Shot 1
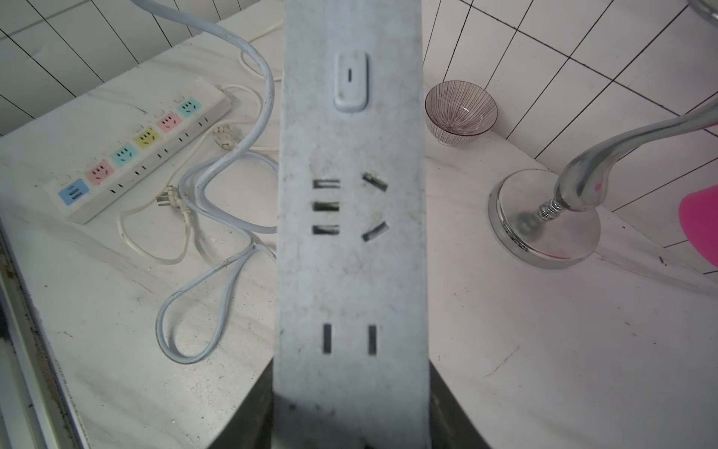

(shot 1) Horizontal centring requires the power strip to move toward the right.
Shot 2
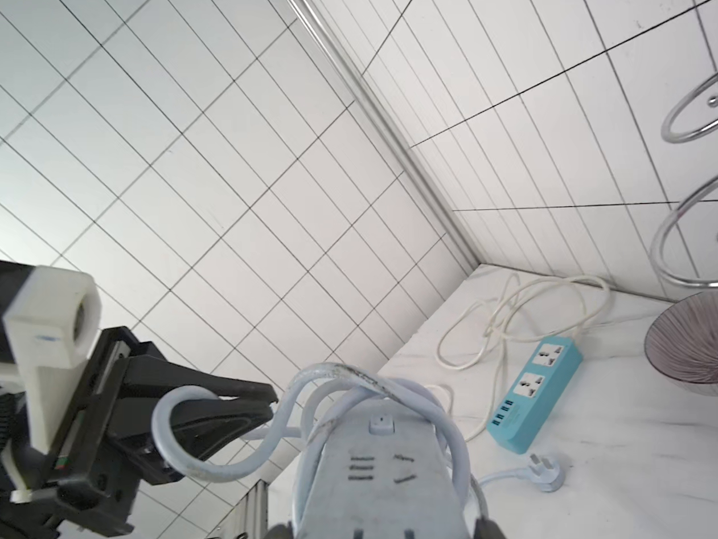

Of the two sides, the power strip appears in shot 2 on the right.
